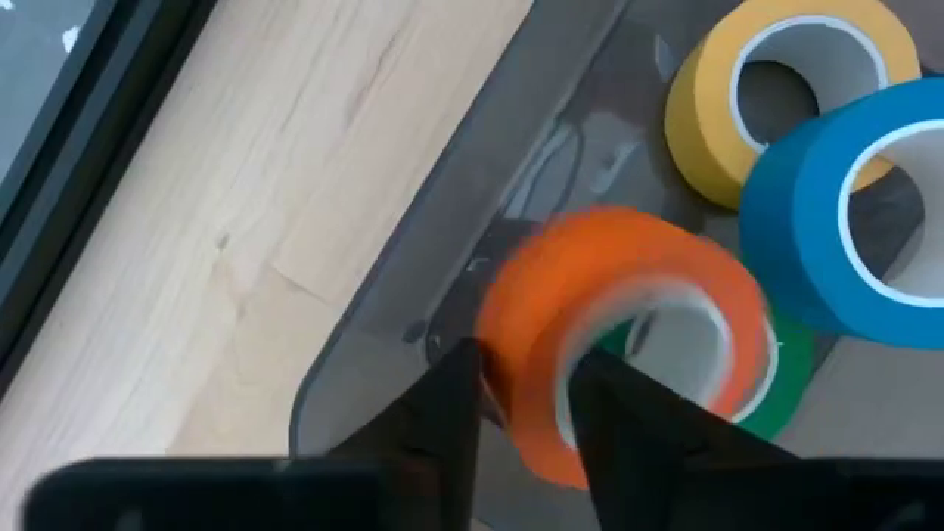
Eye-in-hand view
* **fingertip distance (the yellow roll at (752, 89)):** 5 inches
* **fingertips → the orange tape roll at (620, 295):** 1 inch
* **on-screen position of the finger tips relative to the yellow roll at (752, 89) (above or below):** below
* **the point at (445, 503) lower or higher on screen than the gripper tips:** lower
